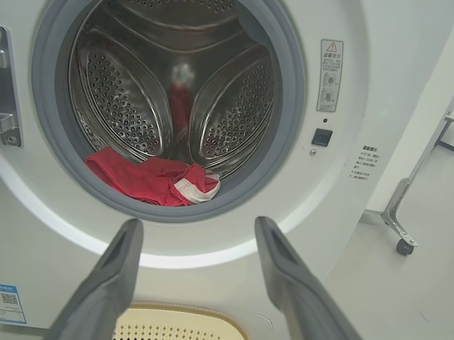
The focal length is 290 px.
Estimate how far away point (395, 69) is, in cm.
30.3
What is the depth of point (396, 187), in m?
1.040
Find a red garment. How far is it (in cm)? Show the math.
Pixel: (150, 187)
Edges: (88, 167), (215, 192)
Apparent size = √((215 - 88)² + (192 - 167)²) = 129 px
Physical size ≈ 17.8 cm
Depth = focal length × physical size / apparent size = 290 × 17.8 / 129 = 40.0 cm
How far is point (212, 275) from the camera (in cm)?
45.3
